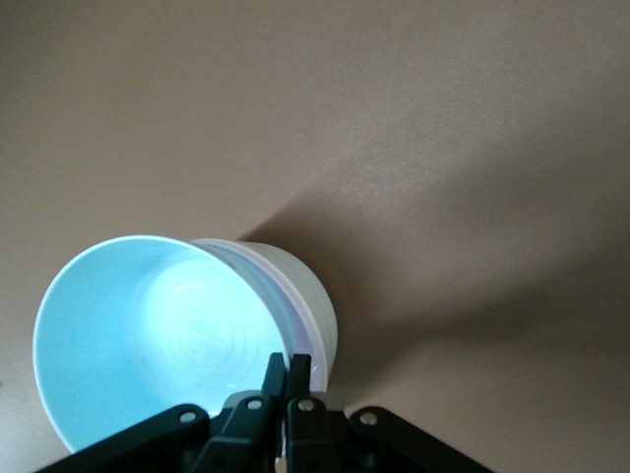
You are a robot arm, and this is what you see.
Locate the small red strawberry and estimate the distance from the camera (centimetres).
Can't see any small red strawberry.
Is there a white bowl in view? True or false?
True.
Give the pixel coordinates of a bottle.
No bottle in this image.
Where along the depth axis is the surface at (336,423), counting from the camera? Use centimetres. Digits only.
11.5
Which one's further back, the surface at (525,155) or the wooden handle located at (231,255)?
No wooden handle in view.
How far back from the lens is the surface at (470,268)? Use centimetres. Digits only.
18.9
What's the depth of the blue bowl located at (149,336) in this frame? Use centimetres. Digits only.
20.5
